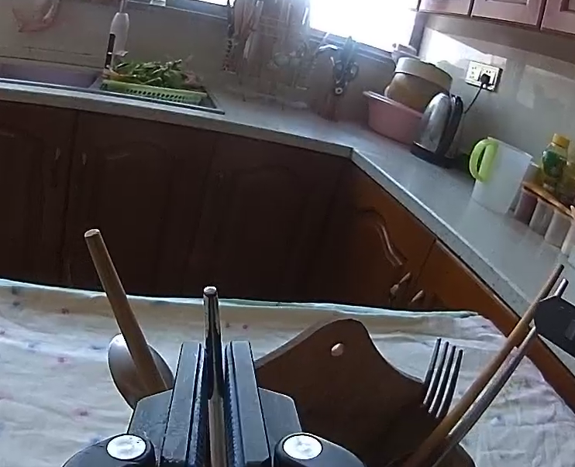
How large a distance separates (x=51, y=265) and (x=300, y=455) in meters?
1.287

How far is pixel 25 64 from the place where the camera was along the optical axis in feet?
4.350

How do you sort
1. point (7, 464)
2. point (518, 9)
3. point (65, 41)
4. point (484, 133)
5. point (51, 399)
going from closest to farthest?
1. point (7, 464)
2. point (51, 399)
3. point (518, 9)
4. point (65, 41)
5. point (484, 133)

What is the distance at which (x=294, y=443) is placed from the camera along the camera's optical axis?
81 mm

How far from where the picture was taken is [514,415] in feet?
1.548

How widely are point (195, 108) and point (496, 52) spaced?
108.1 cm

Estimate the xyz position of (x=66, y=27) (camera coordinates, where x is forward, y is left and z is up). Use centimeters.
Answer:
(137.6, 71.9, 70.2)

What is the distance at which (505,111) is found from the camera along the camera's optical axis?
1.449 metres

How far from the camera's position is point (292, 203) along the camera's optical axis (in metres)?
1.297

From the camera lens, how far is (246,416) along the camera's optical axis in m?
0.090

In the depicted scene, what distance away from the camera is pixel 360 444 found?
0.762ft

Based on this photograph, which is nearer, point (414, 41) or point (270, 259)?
point (270, 259)

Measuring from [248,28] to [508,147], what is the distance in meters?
0.861

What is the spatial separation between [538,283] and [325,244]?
27.20 inches

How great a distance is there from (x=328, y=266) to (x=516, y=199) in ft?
1.774

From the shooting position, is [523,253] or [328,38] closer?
[523,253]

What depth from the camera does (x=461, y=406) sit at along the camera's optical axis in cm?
22.0

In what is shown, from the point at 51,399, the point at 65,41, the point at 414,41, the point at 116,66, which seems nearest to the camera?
the point at 51,399

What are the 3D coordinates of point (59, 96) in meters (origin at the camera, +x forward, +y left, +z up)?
(1.007, 0.530, 0.330)

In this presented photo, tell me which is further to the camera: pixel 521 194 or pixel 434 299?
pixel 521 194

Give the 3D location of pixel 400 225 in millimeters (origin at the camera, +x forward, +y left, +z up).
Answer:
(1014, -244, 17)

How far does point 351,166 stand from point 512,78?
27.77 inches

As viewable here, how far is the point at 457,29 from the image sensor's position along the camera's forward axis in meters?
1.625
